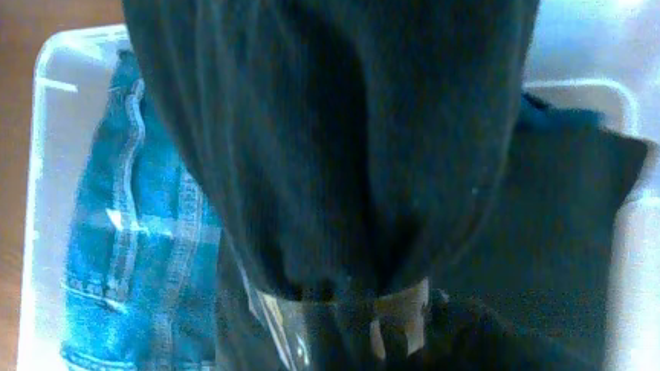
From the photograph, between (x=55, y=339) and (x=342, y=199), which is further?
(x=55, y=339)

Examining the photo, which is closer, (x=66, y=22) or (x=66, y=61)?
(x=66, y=61)

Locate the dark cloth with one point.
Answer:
(341, 106)

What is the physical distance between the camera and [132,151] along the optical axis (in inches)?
12.32

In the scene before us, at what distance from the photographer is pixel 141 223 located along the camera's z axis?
0.311 m

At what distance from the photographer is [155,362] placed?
29.9cm

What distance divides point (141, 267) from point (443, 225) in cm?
26.9

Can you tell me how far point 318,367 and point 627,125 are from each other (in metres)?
0.300

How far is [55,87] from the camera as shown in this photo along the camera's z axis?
34.2 cm

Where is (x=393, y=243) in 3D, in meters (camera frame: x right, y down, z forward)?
(0.011, 0.010, 0.084)

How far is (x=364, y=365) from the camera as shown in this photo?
0.081 metres

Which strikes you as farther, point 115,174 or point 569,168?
point 115,174

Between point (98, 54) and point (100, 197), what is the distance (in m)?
0.103

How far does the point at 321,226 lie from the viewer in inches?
3.24

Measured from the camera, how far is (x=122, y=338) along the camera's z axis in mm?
305

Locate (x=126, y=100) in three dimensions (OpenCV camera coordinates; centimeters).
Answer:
(-13.4, -5.6, 32.3)

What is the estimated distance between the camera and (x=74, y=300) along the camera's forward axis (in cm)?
31.8

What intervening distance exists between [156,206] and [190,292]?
0.057 meters
